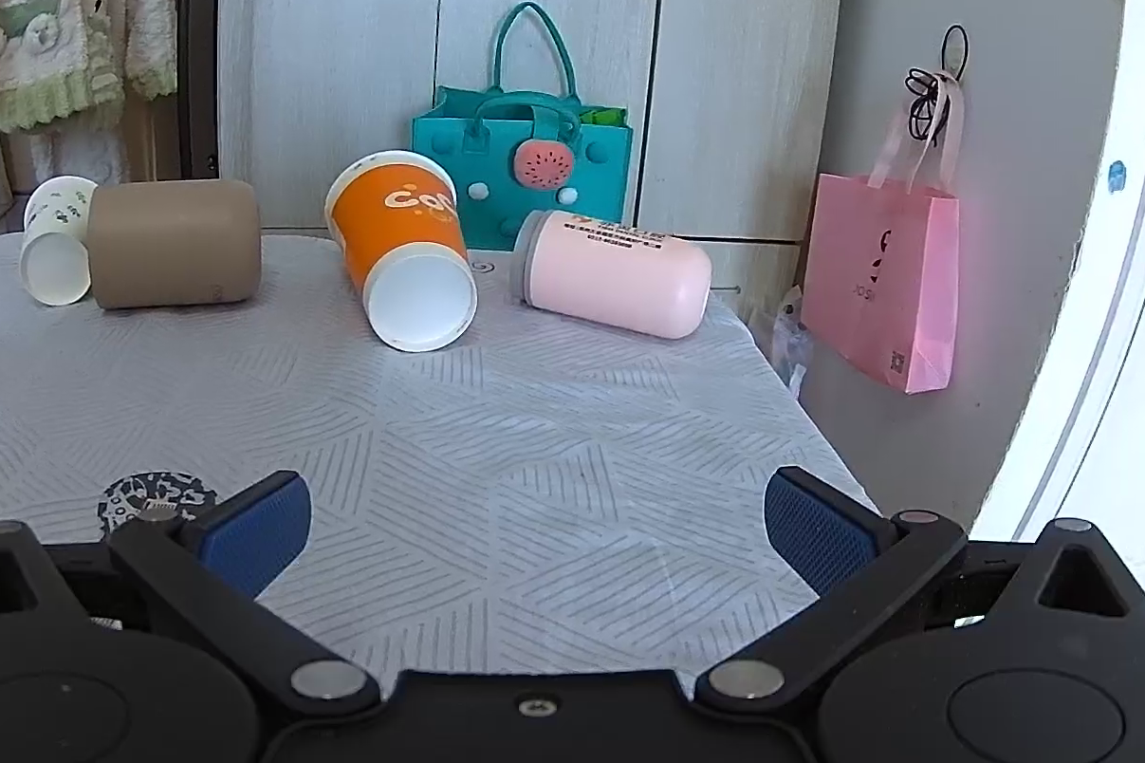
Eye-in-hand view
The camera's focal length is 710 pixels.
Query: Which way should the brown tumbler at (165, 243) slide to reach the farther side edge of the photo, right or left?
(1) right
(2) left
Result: 1
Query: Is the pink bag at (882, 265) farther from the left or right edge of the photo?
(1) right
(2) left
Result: 2
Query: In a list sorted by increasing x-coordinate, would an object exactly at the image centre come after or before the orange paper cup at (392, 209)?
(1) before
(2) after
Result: 2
